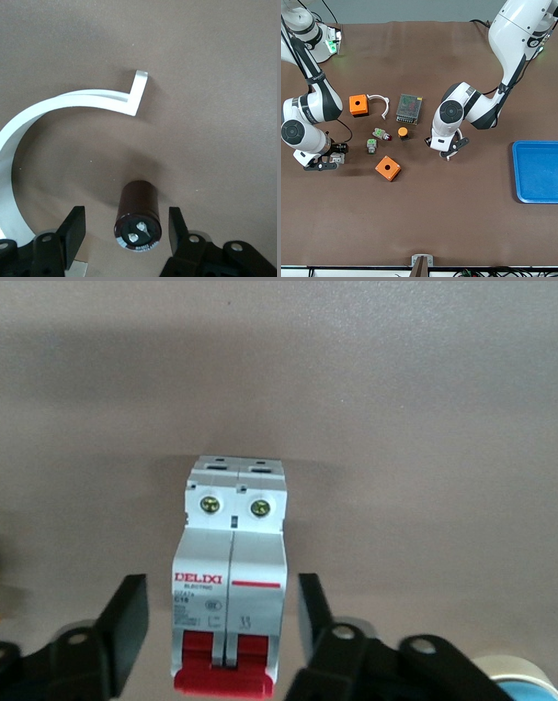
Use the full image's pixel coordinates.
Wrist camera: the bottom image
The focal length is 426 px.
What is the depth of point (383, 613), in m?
0.21
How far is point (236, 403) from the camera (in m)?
0.19
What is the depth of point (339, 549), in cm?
20.3
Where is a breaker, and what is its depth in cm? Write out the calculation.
Pixel: (230, 575)
Edges: (172, 574), (286, 580)
Span in the image = sqrt((286 - 172)**2 + (580 - 574)**2) = 114 px
Real span ~ 3.7 cm
Depth = focal length * real span / span in the image = 426 * 3.7 / 114 = 13.8 cm
